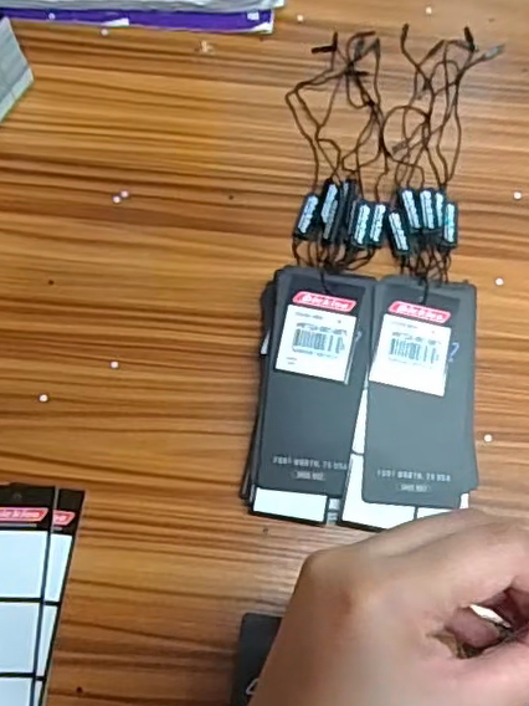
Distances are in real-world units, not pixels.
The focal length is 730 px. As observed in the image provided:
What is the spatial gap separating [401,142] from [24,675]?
1.122ft

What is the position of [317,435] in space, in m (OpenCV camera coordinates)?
(0.026, 0.041, 0.353)

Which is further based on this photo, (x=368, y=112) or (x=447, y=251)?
(x=368, y=112)

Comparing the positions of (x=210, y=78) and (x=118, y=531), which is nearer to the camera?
(x=118, y=531)

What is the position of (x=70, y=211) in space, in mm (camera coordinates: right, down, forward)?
(-107, -76, 424)

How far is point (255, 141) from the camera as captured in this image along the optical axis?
438 mm

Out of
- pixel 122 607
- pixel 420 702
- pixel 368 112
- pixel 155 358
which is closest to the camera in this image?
pixel 420 702

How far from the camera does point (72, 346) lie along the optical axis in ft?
1.290

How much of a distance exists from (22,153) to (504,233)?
27.6 centimetres

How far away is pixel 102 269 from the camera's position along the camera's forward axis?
41.0 centimetres

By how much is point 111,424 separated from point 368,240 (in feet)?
0.553

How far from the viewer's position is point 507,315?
38.8cm

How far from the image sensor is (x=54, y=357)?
39.2 centimetres

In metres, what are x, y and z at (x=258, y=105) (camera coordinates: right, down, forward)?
(-0.002, -0.143, 0.448)

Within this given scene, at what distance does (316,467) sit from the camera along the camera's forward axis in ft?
1.146

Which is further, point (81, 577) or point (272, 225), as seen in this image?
point (272, 225)

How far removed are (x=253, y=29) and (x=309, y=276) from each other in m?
0.182

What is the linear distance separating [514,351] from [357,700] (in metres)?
0.243

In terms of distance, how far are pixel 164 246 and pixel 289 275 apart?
82 millimetres

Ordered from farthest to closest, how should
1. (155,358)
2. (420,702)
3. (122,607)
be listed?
(155,358), (122,607), (420,702)

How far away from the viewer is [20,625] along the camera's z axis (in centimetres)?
32.4

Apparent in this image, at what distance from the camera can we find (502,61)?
450mm

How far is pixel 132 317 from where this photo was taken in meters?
0.398
